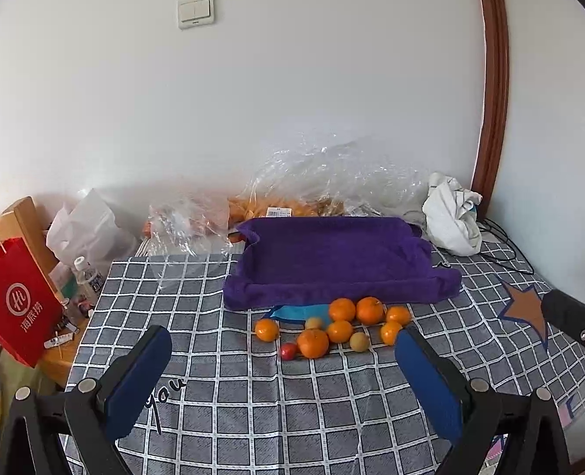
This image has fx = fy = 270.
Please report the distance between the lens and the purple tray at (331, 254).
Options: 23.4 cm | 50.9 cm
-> 50.9 cm
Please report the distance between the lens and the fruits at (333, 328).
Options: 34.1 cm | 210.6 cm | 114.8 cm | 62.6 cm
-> 34.1 cm
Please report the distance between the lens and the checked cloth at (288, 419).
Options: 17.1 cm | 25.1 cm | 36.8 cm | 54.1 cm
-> 25.1 cm
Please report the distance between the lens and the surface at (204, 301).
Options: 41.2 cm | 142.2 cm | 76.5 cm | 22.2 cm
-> 41.2 cm
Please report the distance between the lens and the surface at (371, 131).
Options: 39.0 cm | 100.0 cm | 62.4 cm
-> 62.4 cm
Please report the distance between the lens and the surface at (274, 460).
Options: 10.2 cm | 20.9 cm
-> 20.9 cm
